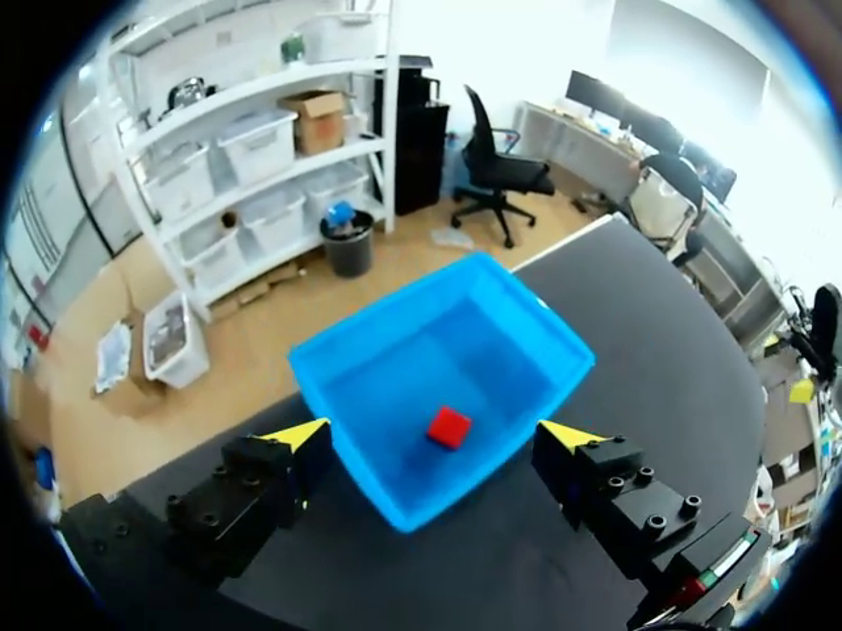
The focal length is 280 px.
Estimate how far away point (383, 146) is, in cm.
106.7
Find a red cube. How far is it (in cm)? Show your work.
Position in the image: (447, 426)
Endpoints: (433, 419), (466, 437)
Apparent span = sqrt((466 - 433)**2 + (437 - 419)**2) = 38 px
True span ~ 3.3 cm
Distance from the camera = focal length * true span / apparent span = 280 * 3.3 / 38 = 24.3 cm
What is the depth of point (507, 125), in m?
1.930
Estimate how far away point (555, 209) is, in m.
1.900
